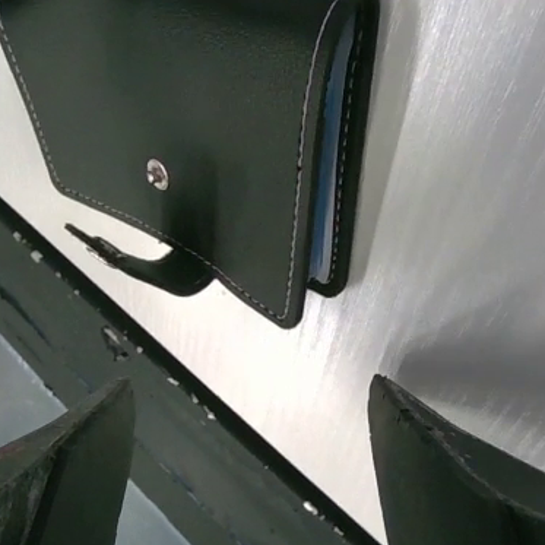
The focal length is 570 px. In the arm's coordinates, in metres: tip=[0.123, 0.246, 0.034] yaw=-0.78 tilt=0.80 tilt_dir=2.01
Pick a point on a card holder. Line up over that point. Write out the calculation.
Card holder: pixel (195, 88)
Going straight down, the gripper lands at: (319, 343)
Offset right in the picture ≈ -0.025 m
Offset up in the picture ≈ 0.069 m
Picture right, in the arm's axes = (cos(yaw), sin(yaw)) = (cos(-0.78), sin(-0.78)) = (0.711, -0.703)
Picture up, in the arm's axes = (-sin(yaw), cos(yaw)) = (0.703, 0.711)
Move = offset right × picture right + offset up × picture up = -0.025 × (0.711, -0.703) + 0.069 × (0.703, 0.711) = (0.031, 0.067) m
Goal = tip + move = (0.123, 0.246) + (0.031, 0.067) = (0.154, 0.313) m
Length of the move = √(0.031² + 0.067²) = 0.074 m
Already lined up (within 0.02 m)? 0.074 ≥ 0.02, so no
